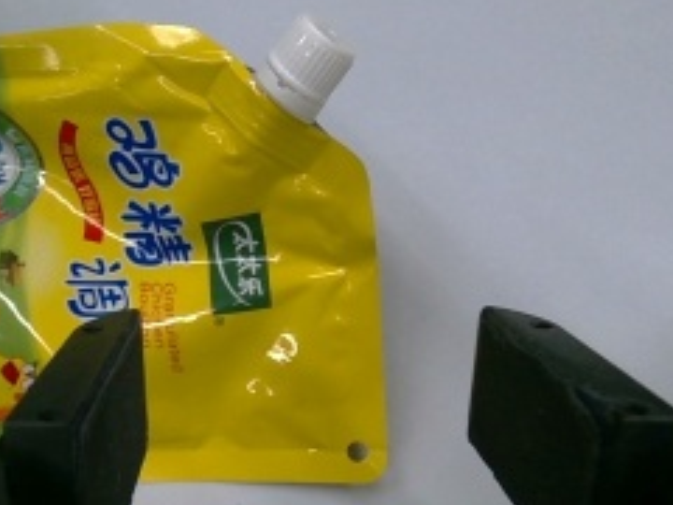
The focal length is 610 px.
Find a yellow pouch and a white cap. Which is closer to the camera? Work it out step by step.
Yellow pouch: at (74, 175), depth ≈ 18.7 cm
White cap: at (309, 60), depth ≈ 16.3 cm
Compare the depths: 16.3 < 18.7
Closer: white cap
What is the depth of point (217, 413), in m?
0.21
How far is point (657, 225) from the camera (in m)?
0.24
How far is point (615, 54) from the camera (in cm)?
28.4
